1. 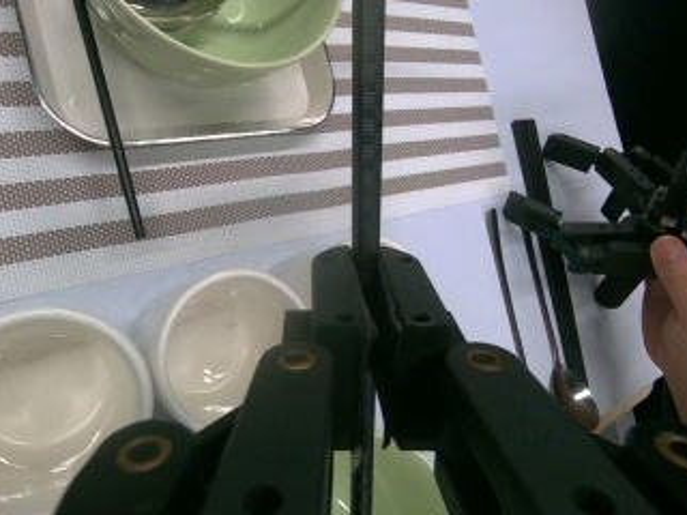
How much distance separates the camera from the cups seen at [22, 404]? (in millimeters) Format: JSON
{"result_mm": 183}

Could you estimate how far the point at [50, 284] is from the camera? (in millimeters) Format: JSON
{"result_mm": 195}

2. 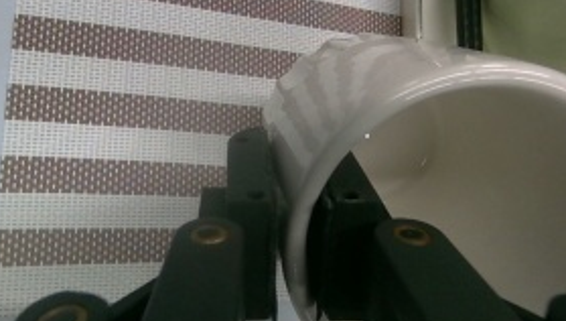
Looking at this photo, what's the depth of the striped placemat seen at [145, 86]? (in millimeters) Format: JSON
{"result_mm": 147}

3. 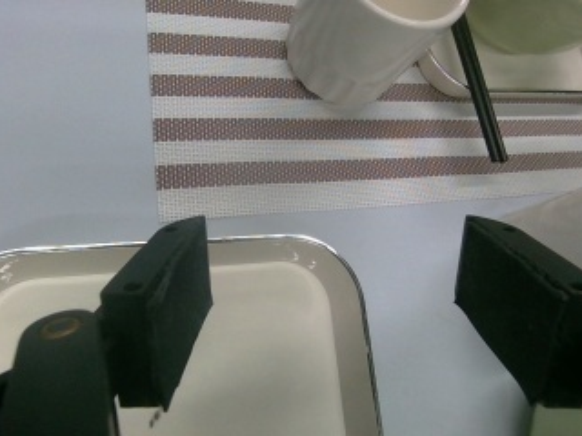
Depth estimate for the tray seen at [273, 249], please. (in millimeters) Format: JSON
{"result_mm": 165}

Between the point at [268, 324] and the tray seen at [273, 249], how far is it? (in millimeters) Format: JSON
{"result_mm": 33}

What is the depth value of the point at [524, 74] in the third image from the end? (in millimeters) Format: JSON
{"result_mm": 406}

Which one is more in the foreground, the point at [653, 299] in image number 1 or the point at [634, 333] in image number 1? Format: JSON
{"result": "point at [653, 299] in image number 1"}

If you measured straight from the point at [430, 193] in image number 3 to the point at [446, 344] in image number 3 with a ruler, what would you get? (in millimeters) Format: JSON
{"result_mm": 78}

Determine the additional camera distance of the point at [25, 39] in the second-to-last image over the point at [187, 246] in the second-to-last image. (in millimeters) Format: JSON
{"result_mm": 62}

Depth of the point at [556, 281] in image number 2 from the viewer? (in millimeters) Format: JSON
{"result_mm": 112}

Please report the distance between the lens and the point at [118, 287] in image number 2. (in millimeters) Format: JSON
{"result_mm": 143}

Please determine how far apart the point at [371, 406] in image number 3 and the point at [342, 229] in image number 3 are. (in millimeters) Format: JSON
{"result_mm": 79}

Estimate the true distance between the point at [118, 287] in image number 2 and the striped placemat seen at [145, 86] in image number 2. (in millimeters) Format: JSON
{"result_mm": 68}

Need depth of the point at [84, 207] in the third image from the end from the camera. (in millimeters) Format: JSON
{"result_mm": 206}

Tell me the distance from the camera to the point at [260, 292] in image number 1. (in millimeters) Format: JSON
{"result_mm": 188}

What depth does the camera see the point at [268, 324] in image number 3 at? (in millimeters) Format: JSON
{"result_mm": 170}

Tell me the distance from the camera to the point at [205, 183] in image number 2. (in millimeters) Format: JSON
{"result_mm": 156}

